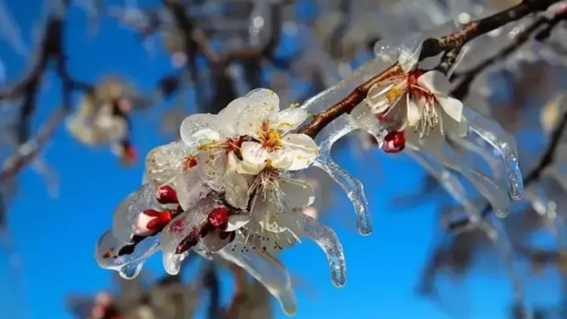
Q1. Based on this photo, what's the distance between the ice shell on bud at column 183, row 232 and the flower cluster at column 225, row 196? [m]
A1. ~0.012 m

Q2. I'm curious how long the clear ice coating at column 340, row 173 is. [m]
A2. ~0.026 m

Q3. Whats the length of the ice shell on bud at column 183, row 232
[m]
A3. ~0.017 m

Q4. Planning a pinch grasp on the ice shell on bud at column 183, row 232: how wide is it? [m]
A4. ~0.010 m

Q5. Any idea how wide the flower cluster at column 225, row 196 is? [m]
A5. ~0.046 m

Q6. How wide is the frozen flower at column 247, row 143 from the gripper's point of view? [m]
A6. ~0.025 m

